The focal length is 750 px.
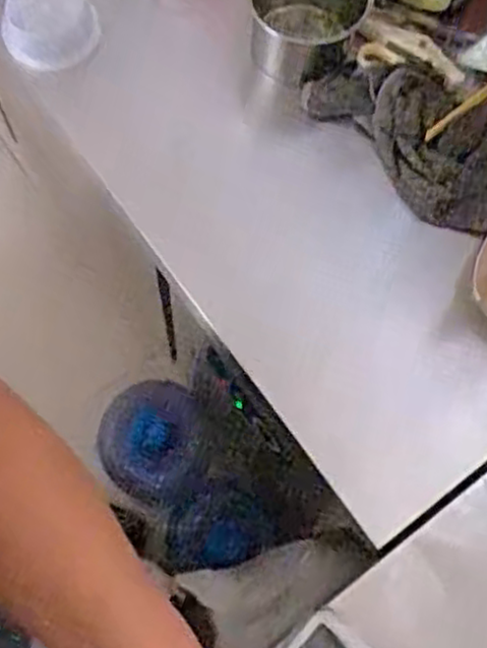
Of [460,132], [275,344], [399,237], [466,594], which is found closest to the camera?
[466,594]

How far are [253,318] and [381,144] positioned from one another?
31.5cm

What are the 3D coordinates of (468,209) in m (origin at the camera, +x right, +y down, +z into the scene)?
(0.245, -0.127, 0.829)

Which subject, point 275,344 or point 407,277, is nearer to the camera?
point 407,277

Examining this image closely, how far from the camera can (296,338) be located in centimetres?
102.4

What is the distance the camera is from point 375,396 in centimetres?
96.8

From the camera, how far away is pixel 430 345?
0.915 meters

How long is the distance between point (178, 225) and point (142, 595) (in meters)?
0.716

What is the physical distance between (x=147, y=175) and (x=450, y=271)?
46.1cm

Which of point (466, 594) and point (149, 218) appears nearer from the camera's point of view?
point (466, 594)

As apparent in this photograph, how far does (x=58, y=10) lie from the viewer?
84.7cm

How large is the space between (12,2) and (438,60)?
0.512 metres

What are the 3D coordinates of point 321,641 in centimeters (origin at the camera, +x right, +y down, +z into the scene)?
(6.3, 26.1, 66.1)

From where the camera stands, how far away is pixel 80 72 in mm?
1061

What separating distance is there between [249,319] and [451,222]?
0.326 meters

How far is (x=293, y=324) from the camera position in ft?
3.360

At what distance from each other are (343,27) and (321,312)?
0.362m

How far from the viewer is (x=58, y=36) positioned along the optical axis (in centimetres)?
85.5

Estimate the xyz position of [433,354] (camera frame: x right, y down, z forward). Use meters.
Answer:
(0.223, 0.034, 0.911)

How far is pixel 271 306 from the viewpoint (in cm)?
104.0

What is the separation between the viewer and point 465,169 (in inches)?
32.19

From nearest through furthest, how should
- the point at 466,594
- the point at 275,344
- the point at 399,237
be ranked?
the point at 466,594, the point at 399,237, the point at 275,344
